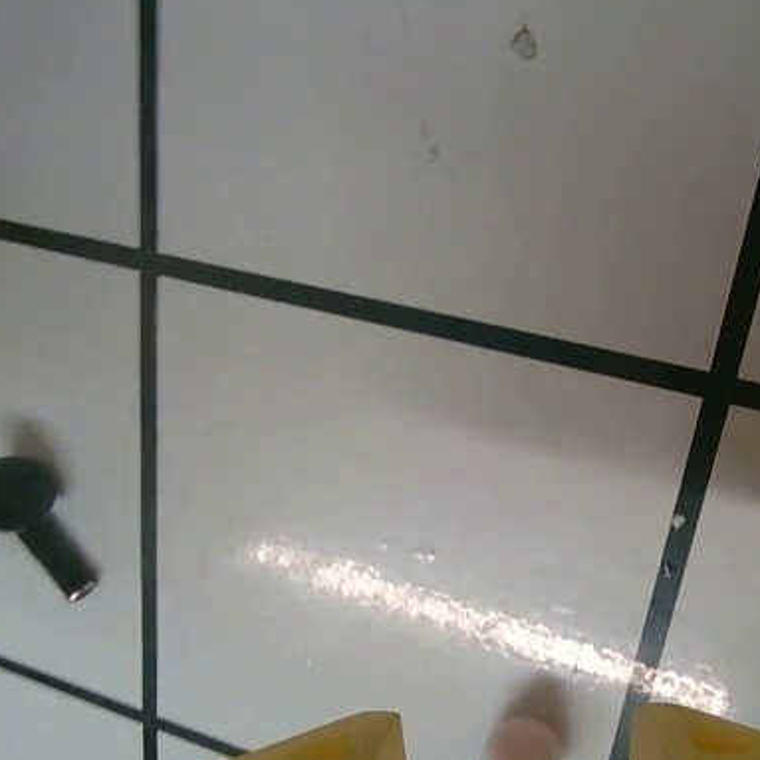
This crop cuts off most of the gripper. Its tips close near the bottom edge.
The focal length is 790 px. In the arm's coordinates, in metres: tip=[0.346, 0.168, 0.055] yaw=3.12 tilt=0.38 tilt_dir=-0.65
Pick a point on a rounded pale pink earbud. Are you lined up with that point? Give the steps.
Rounded pale pink earbud: at (522, 751)
Spot straight below the gripper: (587, 606)
Gap right in the picture ≈ -0.009 m
Gap up in the picture ≈ -0.024 m
Picture right, in the arm's axes = (cos(yaw), sin(yaw)) = (cos(3.12), sin(3.12)) = (-1.000, 0.022)
Picture up, in the arm's axes = (-sin(yaw), cos(yaw)) = (-0.022, -1.000)
Move = gap right * picture right + gap up * picture up = -0.009 * (-1.000, 0.022) + (-0.024) * (-0.022, -1.000) = (0.010, 0.024) m
Target = tip + move = (0.346, 0.168) + (0.010, 0.024) = (0.356, 0.192) m
Length of the move = sqrt(0.010^2 + 0.024^2) = 0.026 m
Lined up (within 0.02 m)? 0.026 >= 0.02, so no
